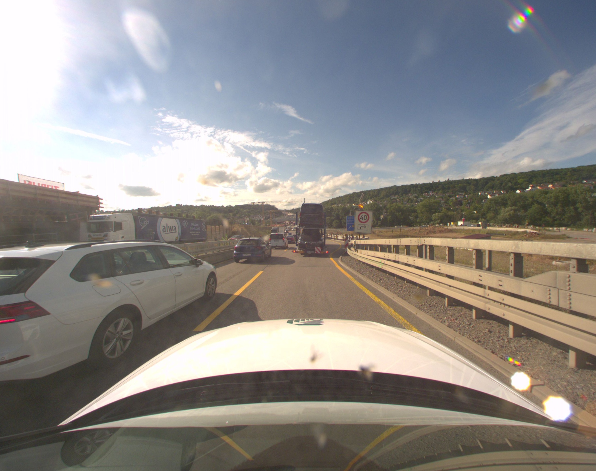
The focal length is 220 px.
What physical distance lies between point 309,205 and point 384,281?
10.0 metres

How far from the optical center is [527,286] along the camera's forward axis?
2614 mm

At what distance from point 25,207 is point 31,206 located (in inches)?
16.0

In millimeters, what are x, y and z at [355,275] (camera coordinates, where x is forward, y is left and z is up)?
(8390, -2020, -1542)

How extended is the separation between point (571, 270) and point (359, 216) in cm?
1380

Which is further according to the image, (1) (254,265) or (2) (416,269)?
(1) (254,265)

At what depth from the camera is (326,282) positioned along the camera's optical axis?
7.12 metres

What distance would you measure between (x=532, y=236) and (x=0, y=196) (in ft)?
398

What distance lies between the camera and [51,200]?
2050 cm

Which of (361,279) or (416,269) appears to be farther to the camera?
(361,279)

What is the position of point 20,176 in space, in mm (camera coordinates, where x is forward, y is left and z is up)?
(18388, 23207, 4703)

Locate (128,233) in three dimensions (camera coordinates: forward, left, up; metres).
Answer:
(21.45, 16.67, 0.09)

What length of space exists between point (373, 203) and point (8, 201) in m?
28.1

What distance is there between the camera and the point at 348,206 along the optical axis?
1604 centimetres

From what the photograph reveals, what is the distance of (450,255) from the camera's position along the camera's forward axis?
14.2ft

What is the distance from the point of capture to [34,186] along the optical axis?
19239mm

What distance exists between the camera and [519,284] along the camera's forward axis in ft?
8.90

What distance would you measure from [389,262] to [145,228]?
25.3m

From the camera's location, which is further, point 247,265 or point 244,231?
point 244,231

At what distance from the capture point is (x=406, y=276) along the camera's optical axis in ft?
18.2

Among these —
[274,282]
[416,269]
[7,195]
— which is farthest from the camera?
[7,195]

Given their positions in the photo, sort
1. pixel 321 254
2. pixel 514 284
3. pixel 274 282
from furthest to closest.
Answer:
1. pixel 321 254
2. pixel 274 282
3. pixel 514 284

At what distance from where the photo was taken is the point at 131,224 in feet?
72.0
